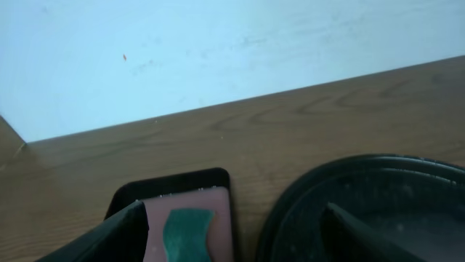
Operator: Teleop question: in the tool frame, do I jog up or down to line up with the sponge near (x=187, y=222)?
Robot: down
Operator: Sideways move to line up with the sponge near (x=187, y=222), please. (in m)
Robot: 0.063 left
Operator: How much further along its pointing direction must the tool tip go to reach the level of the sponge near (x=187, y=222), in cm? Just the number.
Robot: 16.3
